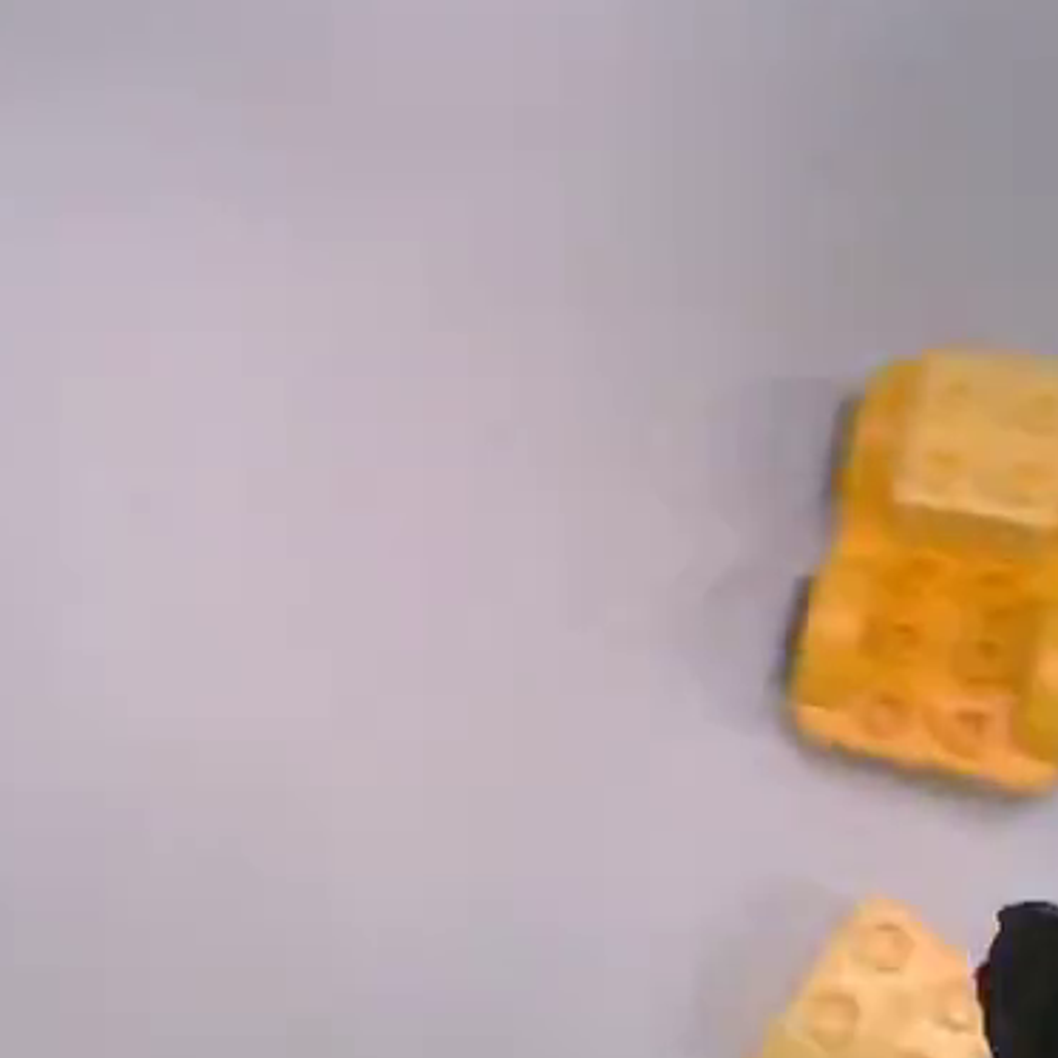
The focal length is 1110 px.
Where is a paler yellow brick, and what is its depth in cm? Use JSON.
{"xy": [991, 441], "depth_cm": 22.9}
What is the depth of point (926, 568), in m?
0.236
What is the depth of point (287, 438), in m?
0.325
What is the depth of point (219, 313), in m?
0.353
